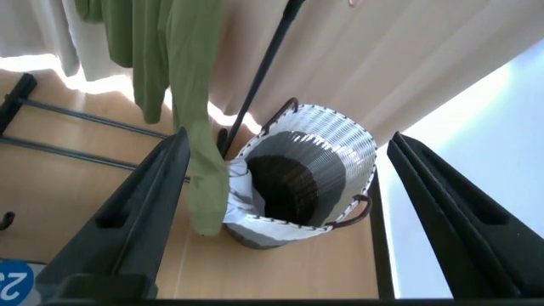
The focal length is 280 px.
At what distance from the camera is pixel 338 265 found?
110.6 cm

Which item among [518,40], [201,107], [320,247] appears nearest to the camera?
[201,107]

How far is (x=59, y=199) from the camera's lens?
838 mm

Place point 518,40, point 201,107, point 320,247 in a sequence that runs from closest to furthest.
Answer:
point 201,107
point 518,40
point 320,247

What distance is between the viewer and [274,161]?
3.574ft

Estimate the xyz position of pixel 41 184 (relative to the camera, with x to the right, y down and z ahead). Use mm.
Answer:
(-702, 101, 836)

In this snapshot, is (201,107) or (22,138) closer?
(201,107)

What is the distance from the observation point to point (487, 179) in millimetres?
847

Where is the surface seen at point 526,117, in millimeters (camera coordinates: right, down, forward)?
(749, -100, 795)

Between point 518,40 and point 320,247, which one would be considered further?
point 320,247

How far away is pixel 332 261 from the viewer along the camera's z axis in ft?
3.618

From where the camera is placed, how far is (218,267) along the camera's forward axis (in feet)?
3.080

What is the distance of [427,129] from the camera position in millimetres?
1097

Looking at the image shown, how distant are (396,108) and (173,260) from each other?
1003mm

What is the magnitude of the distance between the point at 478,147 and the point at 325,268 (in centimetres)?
68.9

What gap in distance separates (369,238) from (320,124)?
622 millimetres

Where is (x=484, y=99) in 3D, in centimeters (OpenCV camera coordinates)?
(71.4, -17.6, 90.6)

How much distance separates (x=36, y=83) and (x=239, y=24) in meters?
0.743

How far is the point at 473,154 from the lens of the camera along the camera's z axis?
905 mm

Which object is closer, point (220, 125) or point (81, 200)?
point (81, 200)

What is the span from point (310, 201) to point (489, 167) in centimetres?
59.3

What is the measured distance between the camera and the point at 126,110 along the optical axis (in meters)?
1.029

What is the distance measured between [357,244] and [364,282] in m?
0.150
